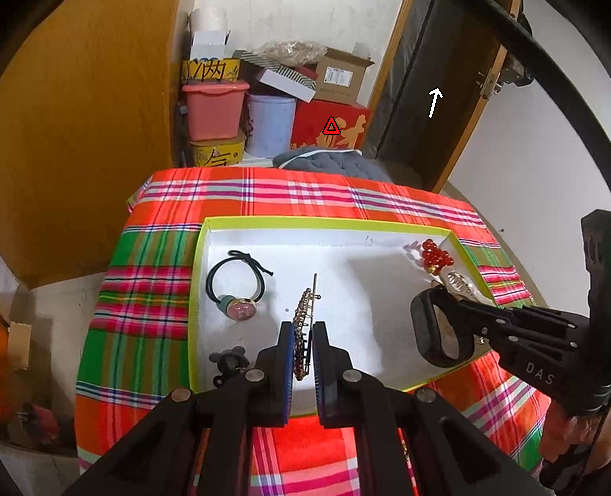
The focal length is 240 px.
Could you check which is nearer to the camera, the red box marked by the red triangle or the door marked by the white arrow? red box
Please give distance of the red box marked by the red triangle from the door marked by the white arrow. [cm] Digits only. 123.4
